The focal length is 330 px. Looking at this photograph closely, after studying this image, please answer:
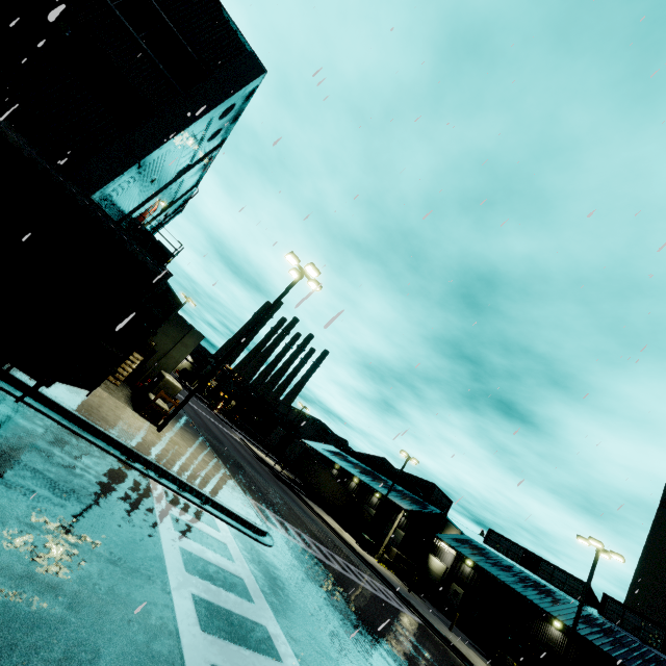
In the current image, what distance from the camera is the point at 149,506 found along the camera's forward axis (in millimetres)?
7617

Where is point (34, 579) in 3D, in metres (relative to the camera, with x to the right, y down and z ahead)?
(-3.40, 2.81, 3.80)

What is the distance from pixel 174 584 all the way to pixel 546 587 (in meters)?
41.5

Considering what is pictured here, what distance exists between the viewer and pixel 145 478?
898 cm

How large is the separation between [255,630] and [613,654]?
33623 millimetres

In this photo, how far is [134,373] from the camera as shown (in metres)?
20.2

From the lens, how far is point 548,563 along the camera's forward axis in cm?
3672

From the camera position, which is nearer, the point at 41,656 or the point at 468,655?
the point at 41,656

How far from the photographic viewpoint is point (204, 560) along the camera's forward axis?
23.5ft

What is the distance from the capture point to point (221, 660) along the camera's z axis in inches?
189

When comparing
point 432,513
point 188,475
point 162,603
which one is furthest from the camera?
point 432,513

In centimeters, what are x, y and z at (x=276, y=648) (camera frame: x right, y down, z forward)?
(-104, 577, 609)

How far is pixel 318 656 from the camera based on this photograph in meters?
7.00

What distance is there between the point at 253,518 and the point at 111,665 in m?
9.18

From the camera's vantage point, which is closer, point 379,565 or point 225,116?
point 225,116

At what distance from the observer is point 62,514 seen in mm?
5172

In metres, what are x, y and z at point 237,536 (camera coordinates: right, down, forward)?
(-2.90, 6.19, 10.12)

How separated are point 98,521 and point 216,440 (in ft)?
79.3

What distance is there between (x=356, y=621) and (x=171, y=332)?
17.8m

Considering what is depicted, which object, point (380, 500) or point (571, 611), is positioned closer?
point (571, 611)

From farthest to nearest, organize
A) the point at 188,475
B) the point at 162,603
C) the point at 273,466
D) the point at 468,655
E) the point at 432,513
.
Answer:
1. the point at 273,466
2. the point at 432,513
3. the point at 468,655
4. the point at 188,475
5. the point at 162,603

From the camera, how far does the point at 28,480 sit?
210 inches

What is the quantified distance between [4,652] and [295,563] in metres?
10.6
